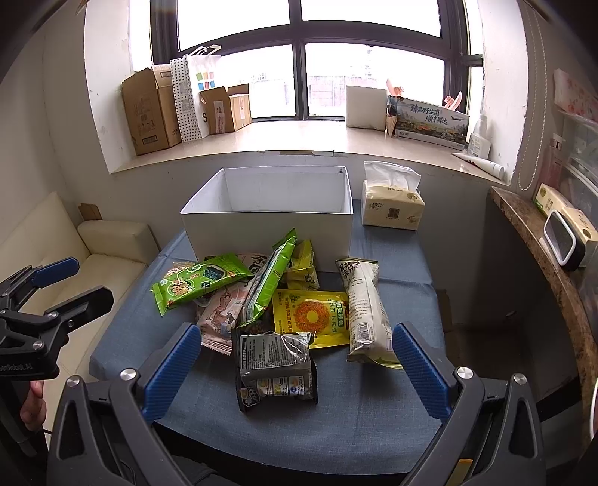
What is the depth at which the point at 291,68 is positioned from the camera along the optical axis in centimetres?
80.5

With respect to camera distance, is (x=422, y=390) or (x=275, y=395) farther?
(x=275, y=395)

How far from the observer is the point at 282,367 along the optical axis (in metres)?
0.236

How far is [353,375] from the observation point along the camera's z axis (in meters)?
0.265

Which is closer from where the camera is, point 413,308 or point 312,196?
point 413,308

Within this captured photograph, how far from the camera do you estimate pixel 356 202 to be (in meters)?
0.585

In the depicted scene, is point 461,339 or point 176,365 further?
point 461,339

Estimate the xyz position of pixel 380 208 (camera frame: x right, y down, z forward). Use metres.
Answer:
(0.185, -0.109, 0.463)

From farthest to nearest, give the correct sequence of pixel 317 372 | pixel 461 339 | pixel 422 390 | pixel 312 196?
pixel 461 339 → pixel 312 196 → pixel 317 372 → pixel 422 390

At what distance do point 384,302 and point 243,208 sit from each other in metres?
0.406

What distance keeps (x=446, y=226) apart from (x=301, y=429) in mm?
652

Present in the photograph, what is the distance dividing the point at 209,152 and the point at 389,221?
54.3 centimetres

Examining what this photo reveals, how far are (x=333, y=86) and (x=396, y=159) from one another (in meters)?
0.653

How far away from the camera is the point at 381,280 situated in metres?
0.381

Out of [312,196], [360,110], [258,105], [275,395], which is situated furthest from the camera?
[258,105]

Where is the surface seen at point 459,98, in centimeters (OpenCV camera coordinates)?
(64.7, -62.8, 55.5)

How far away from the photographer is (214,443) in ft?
0.656

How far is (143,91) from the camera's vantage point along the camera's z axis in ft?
1.955

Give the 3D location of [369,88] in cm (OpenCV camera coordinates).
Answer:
(28.1, -64.0, 65.6)

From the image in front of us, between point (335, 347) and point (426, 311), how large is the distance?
0.165 metres

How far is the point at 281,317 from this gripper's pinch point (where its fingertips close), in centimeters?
17.8

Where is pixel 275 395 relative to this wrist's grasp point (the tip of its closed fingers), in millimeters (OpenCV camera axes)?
(-23, 120, 100)

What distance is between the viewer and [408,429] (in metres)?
0.199

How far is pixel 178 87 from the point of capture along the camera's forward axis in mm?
653

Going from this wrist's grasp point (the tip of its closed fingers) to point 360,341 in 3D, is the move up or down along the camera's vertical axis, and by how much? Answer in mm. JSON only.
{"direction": "down", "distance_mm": 61}

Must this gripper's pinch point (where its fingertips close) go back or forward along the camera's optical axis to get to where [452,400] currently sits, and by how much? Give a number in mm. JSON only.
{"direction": "back", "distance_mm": 75}

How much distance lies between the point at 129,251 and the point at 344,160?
94.3 cm
